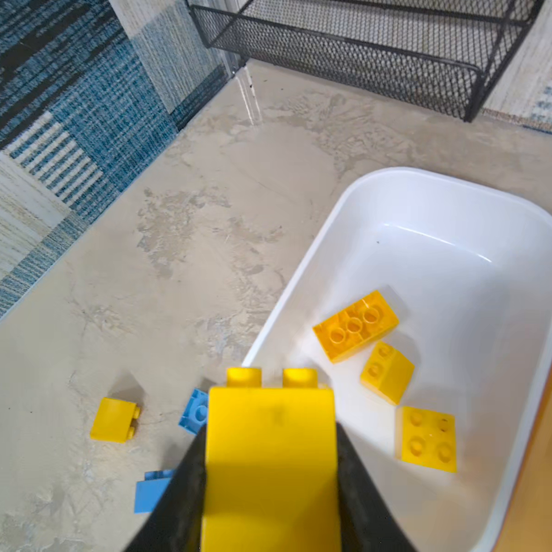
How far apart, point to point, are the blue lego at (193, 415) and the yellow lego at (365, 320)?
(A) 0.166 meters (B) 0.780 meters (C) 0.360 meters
A
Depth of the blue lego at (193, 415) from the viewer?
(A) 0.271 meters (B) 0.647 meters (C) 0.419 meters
A
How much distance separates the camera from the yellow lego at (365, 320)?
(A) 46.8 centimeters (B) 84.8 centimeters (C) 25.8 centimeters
C
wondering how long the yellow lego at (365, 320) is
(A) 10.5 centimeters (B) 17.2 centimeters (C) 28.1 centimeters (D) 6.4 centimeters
D
